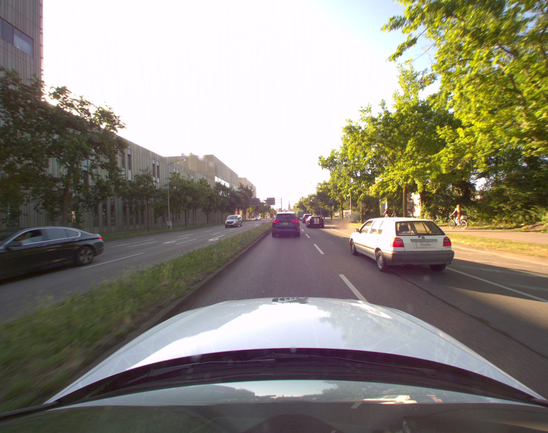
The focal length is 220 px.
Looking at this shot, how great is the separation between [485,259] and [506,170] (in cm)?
1260

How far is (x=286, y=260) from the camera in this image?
294 inches

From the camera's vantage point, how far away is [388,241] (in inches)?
209

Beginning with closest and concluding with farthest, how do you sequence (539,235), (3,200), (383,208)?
1. (539,235)
2. (3,200)
3. (383,208)

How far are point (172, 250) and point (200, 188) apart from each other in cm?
2930

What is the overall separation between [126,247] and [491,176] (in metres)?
26.0

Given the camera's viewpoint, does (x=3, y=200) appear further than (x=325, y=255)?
Yes

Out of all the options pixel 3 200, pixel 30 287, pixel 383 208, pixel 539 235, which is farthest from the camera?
pixel 383 208

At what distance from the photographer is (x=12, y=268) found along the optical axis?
244 inches

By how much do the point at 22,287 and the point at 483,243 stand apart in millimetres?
15285

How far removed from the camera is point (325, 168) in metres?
28.8

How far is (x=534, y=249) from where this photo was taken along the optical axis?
23.2 feet

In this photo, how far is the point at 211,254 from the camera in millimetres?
7653

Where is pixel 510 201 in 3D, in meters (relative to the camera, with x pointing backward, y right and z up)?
(-13.82, 15.66, 0.98)

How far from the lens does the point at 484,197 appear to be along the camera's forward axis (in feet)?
50.3

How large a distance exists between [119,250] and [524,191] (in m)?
24.1

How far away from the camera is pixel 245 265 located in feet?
22.8

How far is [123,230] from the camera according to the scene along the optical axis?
33.7 m

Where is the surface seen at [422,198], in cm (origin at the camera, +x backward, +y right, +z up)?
(-2530, 1763, 205)

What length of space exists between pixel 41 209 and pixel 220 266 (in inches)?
918

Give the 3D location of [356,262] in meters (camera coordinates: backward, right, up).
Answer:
(-6.88, 2.60, -1.42)

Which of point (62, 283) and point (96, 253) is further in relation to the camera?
point (96, 253)

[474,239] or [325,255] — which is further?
[474,239]
